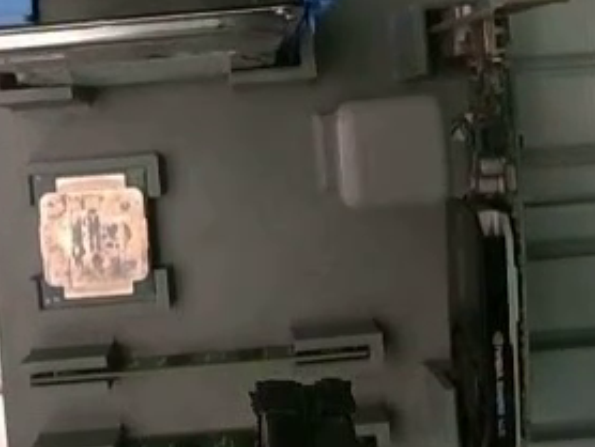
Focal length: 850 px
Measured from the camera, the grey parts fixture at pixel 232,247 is 36 cm away.
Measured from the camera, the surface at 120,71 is 28 cm away.
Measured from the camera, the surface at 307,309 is 36 cm away.
